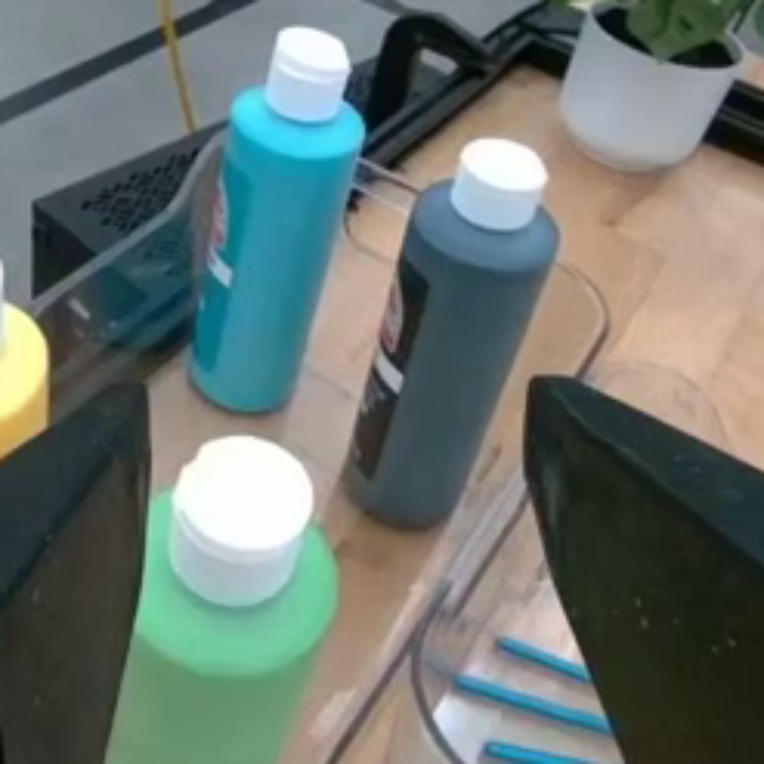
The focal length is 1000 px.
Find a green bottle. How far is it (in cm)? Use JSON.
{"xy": [239, 592], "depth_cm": 20.1}
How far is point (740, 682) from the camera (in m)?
0.067
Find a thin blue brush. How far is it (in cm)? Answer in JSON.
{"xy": [471, 685], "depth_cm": 35.5}
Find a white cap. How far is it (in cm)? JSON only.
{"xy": [245, 484], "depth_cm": 20.0}
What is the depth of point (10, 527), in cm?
7.1
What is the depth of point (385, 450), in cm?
38.0
